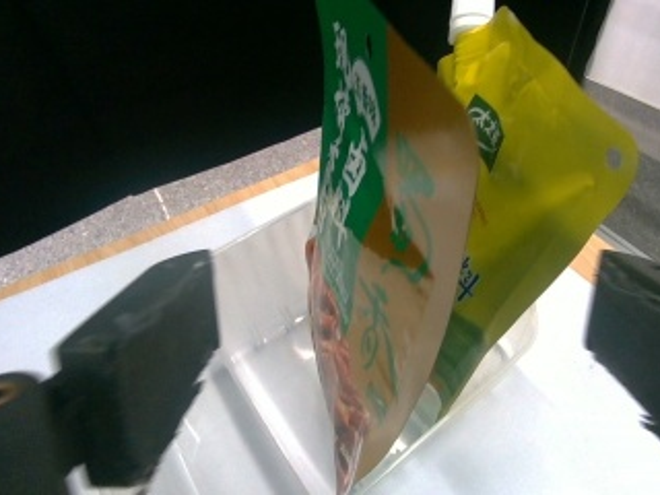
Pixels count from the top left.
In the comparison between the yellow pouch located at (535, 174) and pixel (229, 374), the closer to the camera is the yellow pouch located at (535, 174).
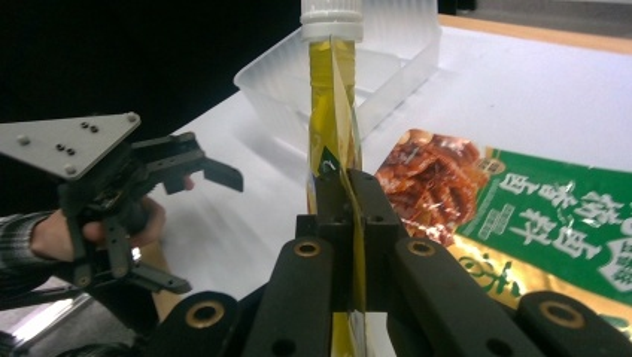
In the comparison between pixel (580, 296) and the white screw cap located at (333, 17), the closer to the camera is the white screw cap located at (333, 17).
